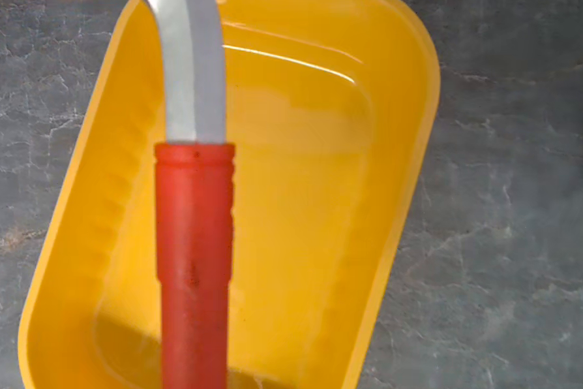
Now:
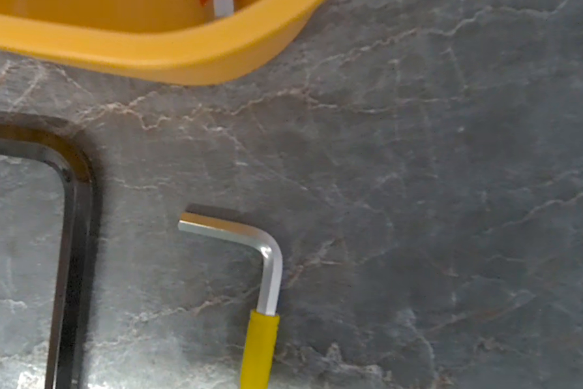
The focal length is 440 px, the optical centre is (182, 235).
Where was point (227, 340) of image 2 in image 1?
out of view
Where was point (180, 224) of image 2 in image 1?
out of view
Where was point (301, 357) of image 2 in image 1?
out of view
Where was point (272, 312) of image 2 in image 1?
out of view
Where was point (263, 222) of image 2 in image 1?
out of view
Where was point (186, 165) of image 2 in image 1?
out of view
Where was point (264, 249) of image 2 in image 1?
out of view
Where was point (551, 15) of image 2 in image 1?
out of view
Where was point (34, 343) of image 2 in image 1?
out of view
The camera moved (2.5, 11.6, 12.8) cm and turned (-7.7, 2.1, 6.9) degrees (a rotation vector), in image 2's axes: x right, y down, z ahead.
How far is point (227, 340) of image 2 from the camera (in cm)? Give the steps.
Match in image 1: out of view, so can't triangulate
Depth by eye ≈ 15.1 cm
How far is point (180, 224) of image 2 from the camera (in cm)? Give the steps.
Match in image 1: out of view, so can't triangulate
Depth by eye ≈ 14.9 cm
